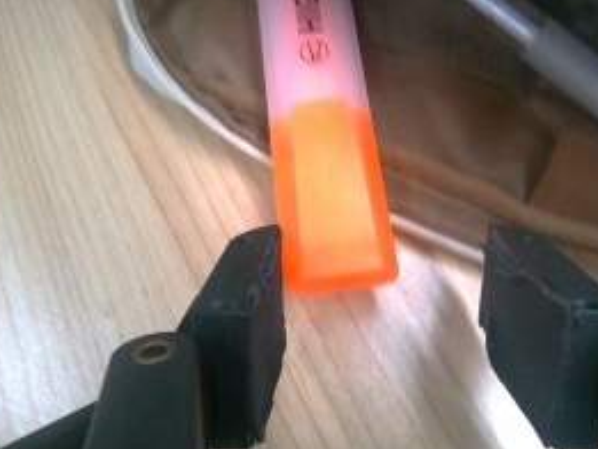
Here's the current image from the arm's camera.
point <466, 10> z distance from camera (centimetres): 14.0
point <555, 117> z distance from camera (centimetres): 12.8
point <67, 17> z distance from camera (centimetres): 16.2
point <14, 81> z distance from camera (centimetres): 15.3
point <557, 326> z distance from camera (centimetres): 6.7
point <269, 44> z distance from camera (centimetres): 12.2
